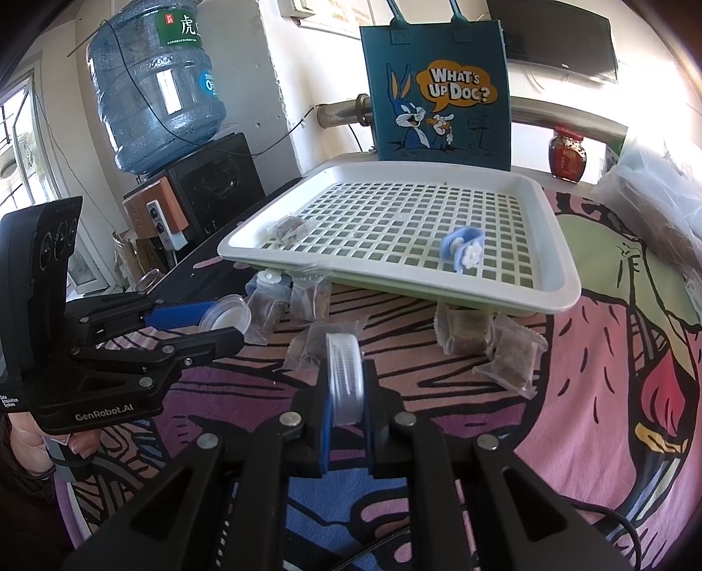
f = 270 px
measured depth of the surface at (x=245, y=356) (cm):
18.4
tray in view:
Yes.
the snack packs located at (x=513, y=352) depth from viewpoint (cm):
12.8
